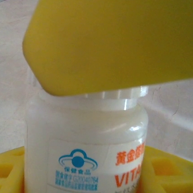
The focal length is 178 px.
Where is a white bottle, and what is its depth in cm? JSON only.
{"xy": [85, 130], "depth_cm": 5.4}
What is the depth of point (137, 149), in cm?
5.9
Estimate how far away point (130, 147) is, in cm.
5.7
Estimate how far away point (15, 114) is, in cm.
34.2
